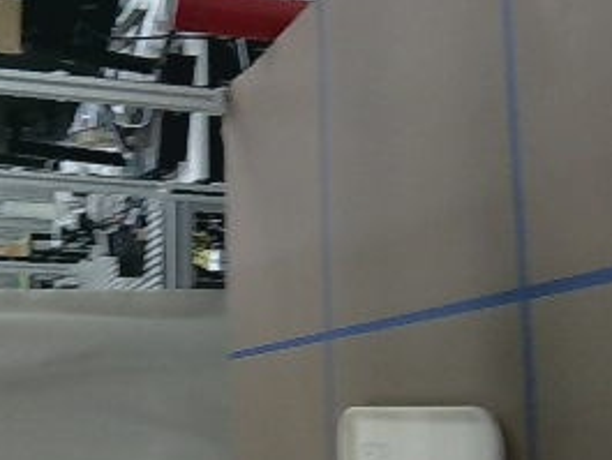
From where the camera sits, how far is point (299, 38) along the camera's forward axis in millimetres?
1325

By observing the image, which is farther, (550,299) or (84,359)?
(84,359)

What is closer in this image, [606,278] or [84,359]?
[606,278]

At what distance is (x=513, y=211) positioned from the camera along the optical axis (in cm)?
83.4

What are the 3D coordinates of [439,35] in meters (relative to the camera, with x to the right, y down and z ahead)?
(0.118, -0.173, 0.962)

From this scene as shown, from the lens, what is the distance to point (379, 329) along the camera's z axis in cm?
105.7

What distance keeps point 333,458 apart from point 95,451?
101.1cm

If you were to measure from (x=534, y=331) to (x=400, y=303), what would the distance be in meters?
0.230

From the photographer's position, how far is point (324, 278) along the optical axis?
1.206 m

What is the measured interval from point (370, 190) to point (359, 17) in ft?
0.643

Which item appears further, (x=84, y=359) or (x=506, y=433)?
(x=84, y=359)

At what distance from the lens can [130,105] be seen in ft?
5.170

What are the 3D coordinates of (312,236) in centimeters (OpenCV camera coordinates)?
(0.7, 0.8, 124.5)

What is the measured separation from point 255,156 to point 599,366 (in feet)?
2.708

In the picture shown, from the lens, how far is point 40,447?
6.600ft

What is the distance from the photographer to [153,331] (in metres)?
2.109

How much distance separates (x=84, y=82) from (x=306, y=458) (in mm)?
653

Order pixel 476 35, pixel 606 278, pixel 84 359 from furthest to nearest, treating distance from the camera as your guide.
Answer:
pixel 84 359, pixel 476 35, pixel 606 278

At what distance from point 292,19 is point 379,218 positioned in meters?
0.513

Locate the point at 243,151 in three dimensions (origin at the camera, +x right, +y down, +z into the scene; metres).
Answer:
(-0.090, -0.113, 1.529)

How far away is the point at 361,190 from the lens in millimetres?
1117

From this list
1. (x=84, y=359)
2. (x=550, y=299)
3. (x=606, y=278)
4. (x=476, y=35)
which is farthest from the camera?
(x=84, y=359)

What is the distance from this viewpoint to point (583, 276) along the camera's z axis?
74.3 centimetres
